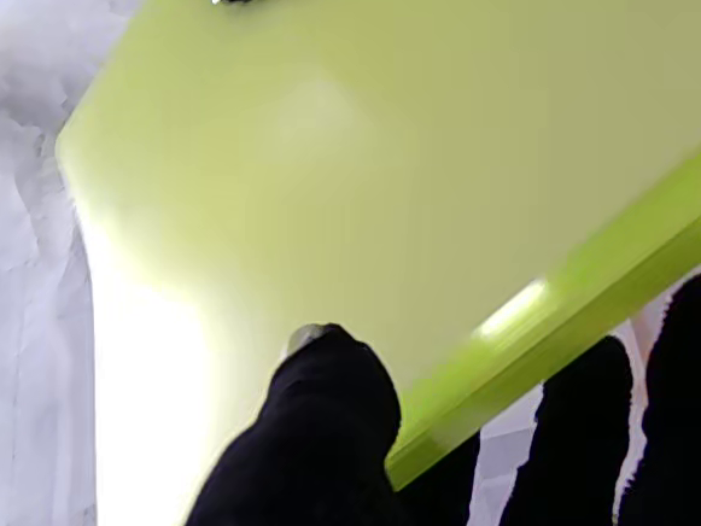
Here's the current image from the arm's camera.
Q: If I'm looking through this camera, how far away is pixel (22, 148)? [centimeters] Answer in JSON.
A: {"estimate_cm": 95}
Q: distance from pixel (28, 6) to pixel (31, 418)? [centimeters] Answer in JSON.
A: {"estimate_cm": 59}
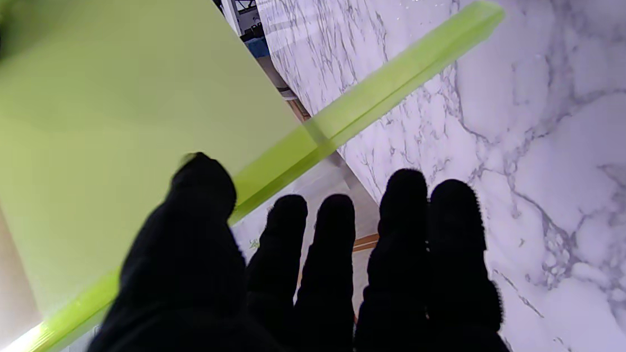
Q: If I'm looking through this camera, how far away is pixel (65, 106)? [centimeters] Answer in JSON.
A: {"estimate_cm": 17}
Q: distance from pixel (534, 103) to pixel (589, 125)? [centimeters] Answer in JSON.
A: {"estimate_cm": 3}
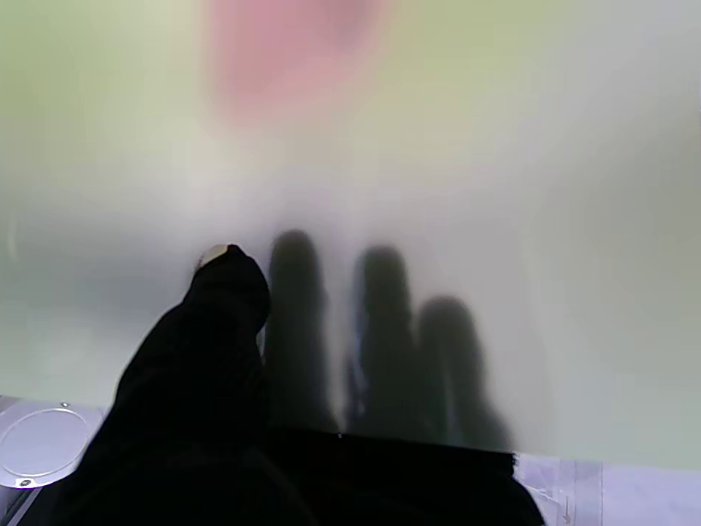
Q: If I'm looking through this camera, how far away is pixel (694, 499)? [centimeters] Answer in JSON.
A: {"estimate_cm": 42}
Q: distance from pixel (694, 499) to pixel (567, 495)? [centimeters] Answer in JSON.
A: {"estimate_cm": 13}
